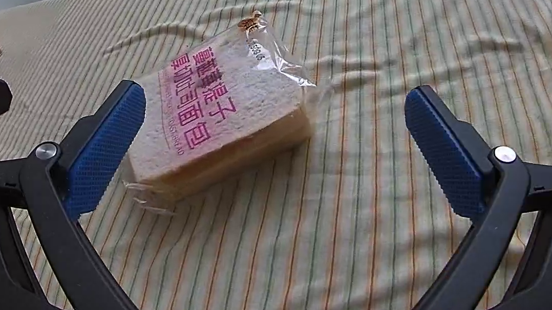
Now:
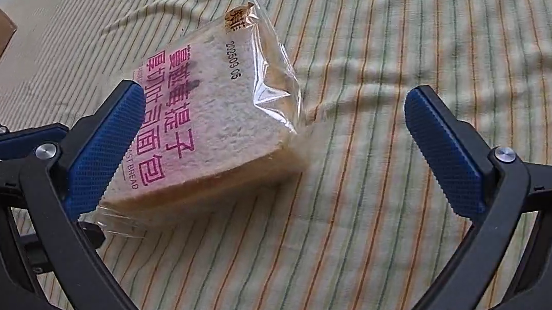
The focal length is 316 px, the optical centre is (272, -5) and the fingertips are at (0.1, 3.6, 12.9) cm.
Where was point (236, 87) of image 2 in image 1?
[254, 73]
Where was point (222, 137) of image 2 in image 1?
[249, 108]
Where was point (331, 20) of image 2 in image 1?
[315, 30]
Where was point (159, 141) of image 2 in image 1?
[202, 112]
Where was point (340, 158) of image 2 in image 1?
[338, 124]
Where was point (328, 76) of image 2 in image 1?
[319, 69]
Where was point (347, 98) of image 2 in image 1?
[336, 83]
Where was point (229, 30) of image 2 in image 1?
[244, 33]
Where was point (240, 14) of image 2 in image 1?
[252, 21]
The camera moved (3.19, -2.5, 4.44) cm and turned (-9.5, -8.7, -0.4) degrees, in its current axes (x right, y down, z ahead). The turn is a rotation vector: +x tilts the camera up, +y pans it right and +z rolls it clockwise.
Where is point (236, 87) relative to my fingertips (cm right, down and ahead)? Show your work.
In image 1: (254, 73)
Lens distortion: small
Corrected for the turn = (254, 73) rotated by (9.5, 8.7, 0.4) degrees = (302, 19)
Parallax in y = 19 − 87 = -68 px
Pixels from centre = 19 − (-5) = 24 px
Depth = (focal length × move down − pixels from centre × move ahead) ÷ parallax = (316 × (-2.5) − 24 × 4.44) ÷ (-68) = (-790 − 106.56) ÷ (-68) = -896.56 ÷ (-68) = 13.2 cm
Right of the camera ≈ -1.6 cm
Down from the camera ≈ 4.0 cm
From the fingertips = (right, down, depth) − fingertips = (-1.6, 4.0, 13.2) − (0.1, 3.6, 12.9) = (-1.7, 0.4, 0.3) cm
If I closed now, would that point be between the fingertips? yes
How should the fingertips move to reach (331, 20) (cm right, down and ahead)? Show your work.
In image 1: (315, 30)
Lens distortion: small
Corrected for the turn = (315, 30) rotated by (9.5, 8.7, 0.4) degrees = (365, -22)
Parallax in y = -22 − 20 = -42 px
Pixels from centre = -22 − (-5) = -17 px
Depth = (focal length × move down − pixels from centre × move ahead) ÷ parallax = (316 × (-2.5) − (-17) × 4.44) ÷ (-42) = (-790 − (-75.48)) ÷ (-42) = -714.52 ÷ (-42) = 17.0 cm
Right of the camera = (x − centre x) × depth ÷ focal length = (331 − 272) × 17.0 ÷ 316 = 3.2 cm
Down from the camera = (y − centre y) × depth ÷ focal length = (20 − (-5)) × 17.0 ÷ 316 = 1.3 cm
From the fingertips = (right, down, depth) − fingertips = (3.2, 1.3, 17.0) − (0.1, 3.6, 12.9) = (3.1, -2.3, 4.1) cm
If I closed now, would that point be between the fingertips? no
